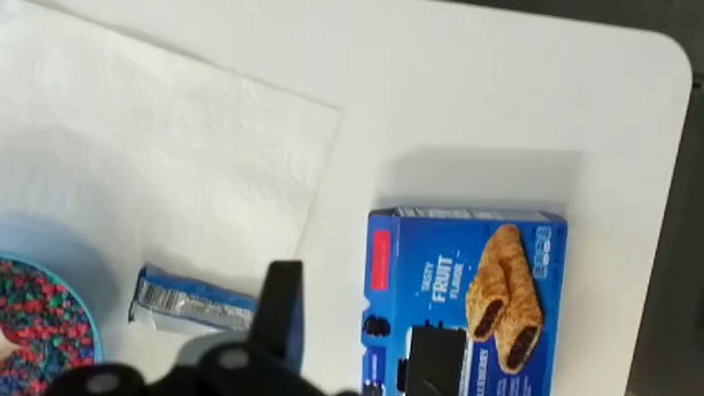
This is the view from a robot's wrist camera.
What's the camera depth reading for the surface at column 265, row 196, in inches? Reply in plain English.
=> The surface at column 265, row 196 lies at roughly 24.5 in from the camera.
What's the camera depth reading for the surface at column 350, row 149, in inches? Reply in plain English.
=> The surface at column 350, row 149 is at a depth of 24.5 in.
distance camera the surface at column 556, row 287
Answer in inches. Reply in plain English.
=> The estimated depth of the surface at column 556, row 287 from the camera is 24.3 in.
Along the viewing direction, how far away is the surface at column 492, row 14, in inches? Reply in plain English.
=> From where the picture was taken, the surface at column 492, row 14 is about 23.9 in away.
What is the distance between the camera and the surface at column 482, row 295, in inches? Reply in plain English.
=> In this image, the depth of the surface at column 482, row 295 is roughly 24.0 in.
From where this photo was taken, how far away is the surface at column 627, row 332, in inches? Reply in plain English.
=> In camera coordinates, the surface at column 627, row 332 has a depth of 26.3 in.
